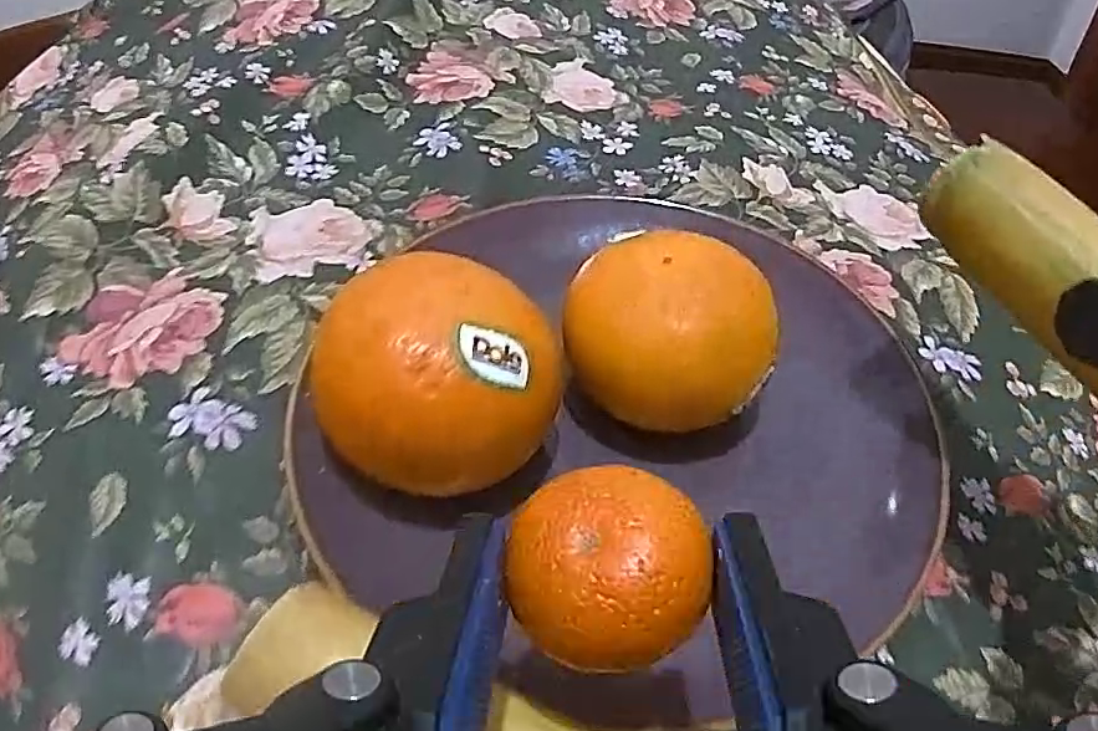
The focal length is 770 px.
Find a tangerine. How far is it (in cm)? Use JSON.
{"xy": [435, 369], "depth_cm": 17.3}
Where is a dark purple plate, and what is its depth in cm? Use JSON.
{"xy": [836, 460], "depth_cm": 22.9}
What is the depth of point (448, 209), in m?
0.303
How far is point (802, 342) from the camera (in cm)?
25.6
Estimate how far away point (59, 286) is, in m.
0.221
